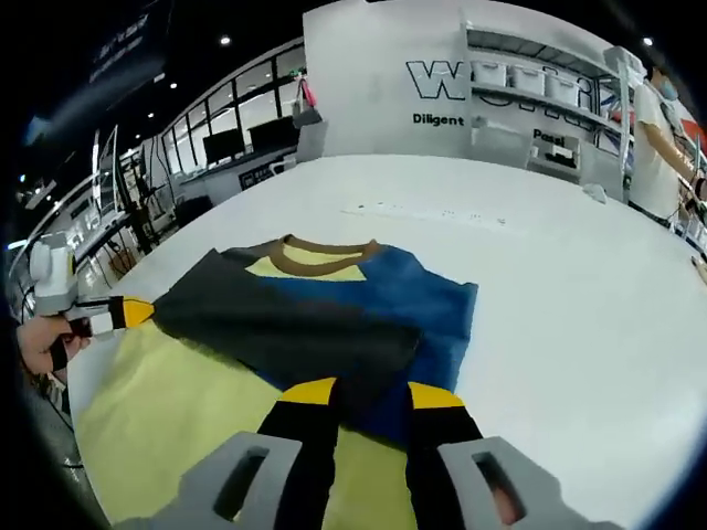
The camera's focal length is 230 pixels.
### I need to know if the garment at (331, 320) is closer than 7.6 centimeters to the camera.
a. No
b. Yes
a

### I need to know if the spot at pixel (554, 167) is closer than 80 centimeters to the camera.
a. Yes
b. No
b

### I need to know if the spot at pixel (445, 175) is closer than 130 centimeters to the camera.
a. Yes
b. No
a

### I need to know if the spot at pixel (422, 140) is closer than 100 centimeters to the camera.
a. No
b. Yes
a

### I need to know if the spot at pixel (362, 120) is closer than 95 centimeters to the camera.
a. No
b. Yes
a

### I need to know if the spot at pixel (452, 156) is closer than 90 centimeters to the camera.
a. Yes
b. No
b

